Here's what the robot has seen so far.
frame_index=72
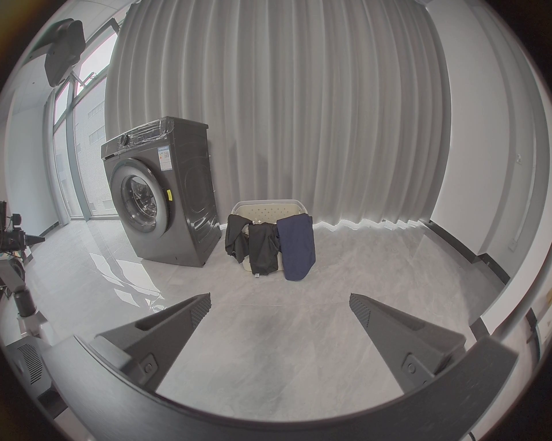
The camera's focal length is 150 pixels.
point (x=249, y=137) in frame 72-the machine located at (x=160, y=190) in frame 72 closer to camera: machine located at (x=160, y=190) in frame 72
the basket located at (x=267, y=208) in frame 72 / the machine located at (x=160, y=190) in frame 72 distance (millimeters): 595
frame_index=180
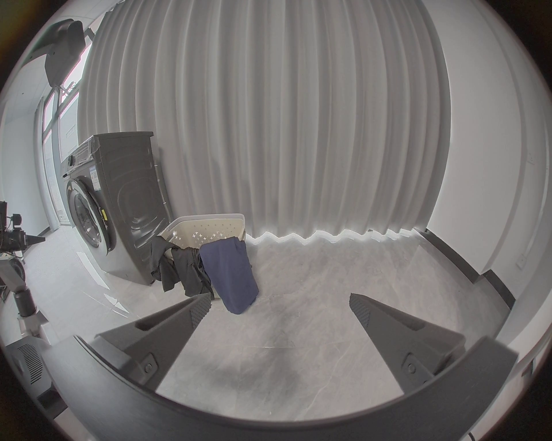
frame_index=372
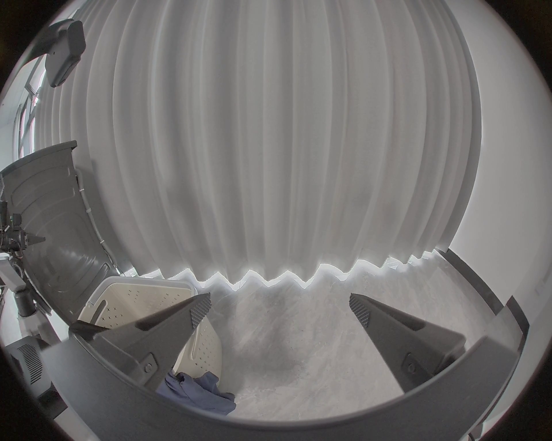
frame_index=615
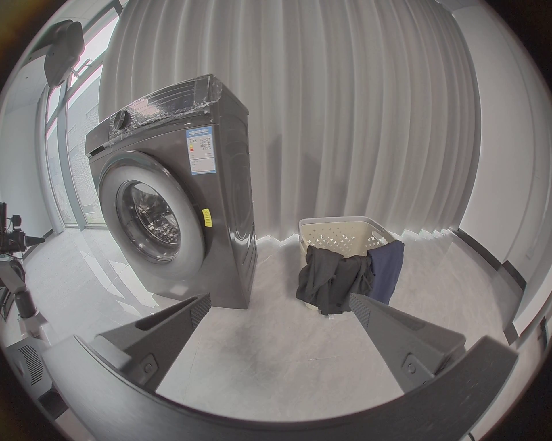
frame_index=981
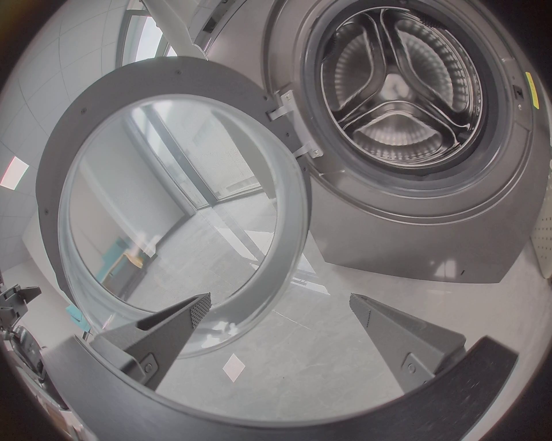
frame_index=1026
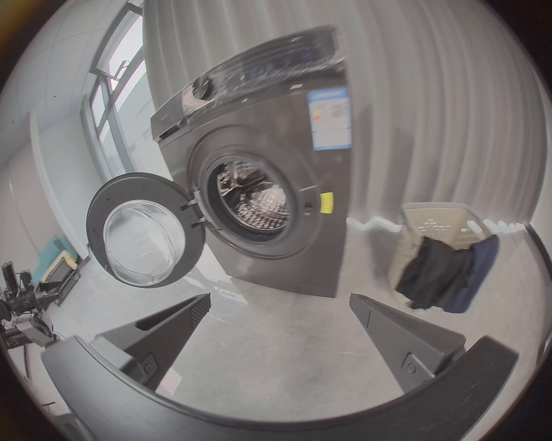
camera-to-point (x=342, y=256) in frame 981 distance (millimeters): 450
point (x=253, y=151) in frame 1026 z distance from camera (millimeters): 330
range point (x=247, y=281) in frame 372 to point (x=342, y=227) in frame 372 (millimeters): 570
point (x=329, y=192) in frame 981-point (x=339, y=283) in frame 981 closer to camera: point (x=329, y=192) in frame 981
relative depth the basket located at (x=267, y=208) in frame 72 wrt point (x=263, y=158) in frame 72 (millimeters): -159
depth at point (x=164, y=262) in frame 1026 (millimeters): 470
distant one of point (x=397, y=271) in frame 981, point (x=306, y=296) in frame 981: point (x=306, y=296) in frame 981
